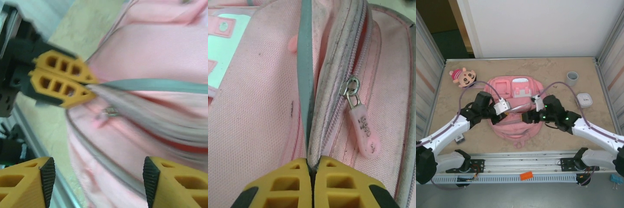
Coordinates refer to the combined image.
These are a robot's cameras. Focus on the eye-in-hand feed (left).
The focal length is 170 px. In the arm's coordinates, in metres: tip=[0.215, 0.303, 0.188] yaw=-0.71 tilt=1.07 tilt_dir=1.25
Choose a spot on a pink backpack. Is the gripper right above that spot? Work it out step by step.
Pink backpack: at (168, 47)
Going straight down, the gripper lands at: (156, 177)
Offset right in the image: about 0.038 m
Offset up in the image: about 0.141 m
Image right, in the arm's axes = (cos(yaw), sin(yaw)) = (cos(-0.71), sin(-0.71)) = (0.758, -0.652)
Image up, in the arm's axes = (-sin(yaw), cos(yaw)) = (0.652, 0.758)
Move = offset right * image right + offset up * image up = 0.038 * (0.758, -0.652) + 0.141 * (0.652, 0.758) = (0.121, 0.082) m
New position = tip + move = (0.215, 0.303) + (0.121, 0.082) = (0.336, 0.385) m
Length of the move = sqrt(0.121^2 + 0.082^2) = 0.146 m
Lined up (within 0.02 m)? 0.146 >= 0.02, so no
